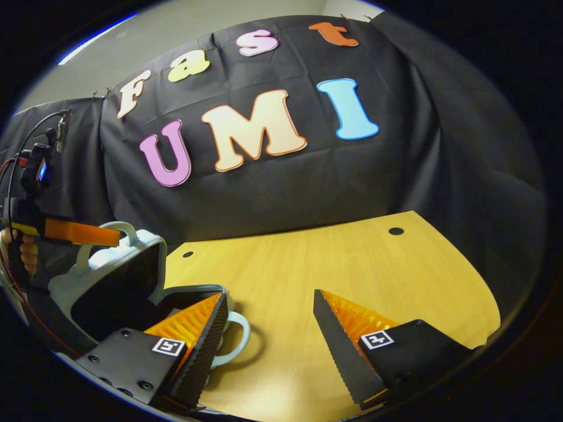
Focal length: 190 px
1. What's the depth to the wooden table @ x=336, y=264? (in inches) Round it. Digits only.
20
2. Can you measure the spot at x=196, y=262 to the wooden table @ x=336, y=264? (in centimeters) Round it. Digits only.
53
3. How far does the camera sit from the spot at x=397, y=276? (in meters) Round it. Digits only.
0.37
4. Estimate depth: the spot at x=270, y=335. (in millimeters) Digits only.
299
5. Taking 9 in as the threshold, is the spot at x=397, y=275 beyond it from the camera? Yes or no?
Yes
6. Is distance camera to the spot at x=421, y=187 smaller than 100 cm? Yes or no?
Yes
